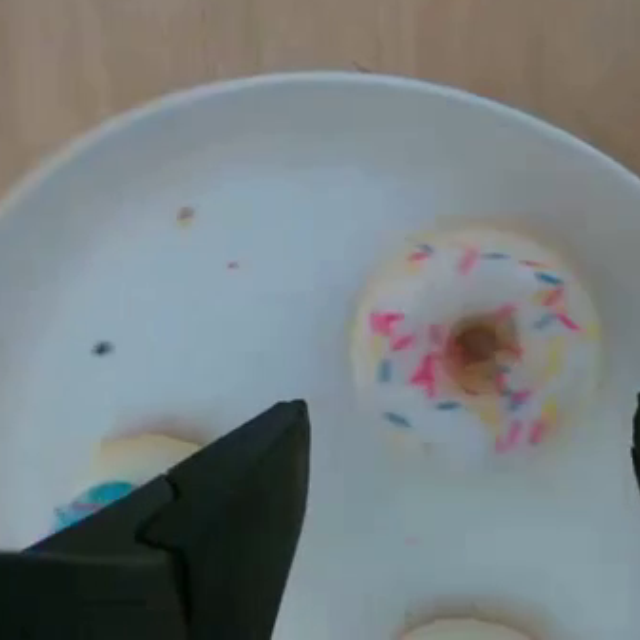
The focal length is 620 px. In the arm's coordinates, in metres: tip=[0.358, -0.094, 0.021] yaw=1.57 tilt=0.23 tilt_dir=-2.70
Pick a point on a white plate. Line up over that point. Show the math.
White plate: at (272, 204)
Spot straight below the gripper: (467, 380)
Error right in the picture ≈ -0.041 m
Error up in the picture ≈ 0.037 m
Picture right, in the arm's axes = (cos(yaw), sin(yaw)) = (cos(1.57), sin(1.57)) = (0.001, 1.000)
Picture up, in the arm's axes = (-sin(yaw), cos(yaw)) = (-1.000, 0.001)
Move = error right × picture right + error up × picture up = -0.041 × (0.001, 1.000) + 0.037 × (-1.000, 0.001) = (-0.037, -0.041) m
Target = tip + move = (0.358, -0.094) + (-0.037, -0.041) = (0.321, -0.135) m
Length of the move = √((-0.037)² + (-0.041)²) = 0.055 m
Lined up already (within 0.02 m)? 0.055 ≥ 0.02, so no
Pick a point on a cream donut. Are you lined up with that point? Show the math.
Cream donut: at (475, 352)
Spot straight below the gripper: (467, 380)
Error right in the picture ≈ 0.002 m
Error up in the picture ≈ 0.006 m
Picture right, in the arm's axes = (cos(yaw), sin(yaw)) = (cos(1.57), sin(1.57)) = (0.001, 1.000)
Picture up, in the arm's axes = (-sin(yaw), cos(yaw)) = (-1.000, 0.001)
Move = error right × picture right + error up × picture up = 0.002 × (0.001, 1.000) + 0.006 × (-1.000, 0.001) = (-0.006, 0.002) m
Target = tip + move = (0.358, -0.094) + (-0.006, 0.002) = (0.352, -0.092) m
Length of the move = √((-0.006)² + 0.002²) = 0.006 m
Lined up (within 0.02 m)? 0.006 < 0.02, so yes
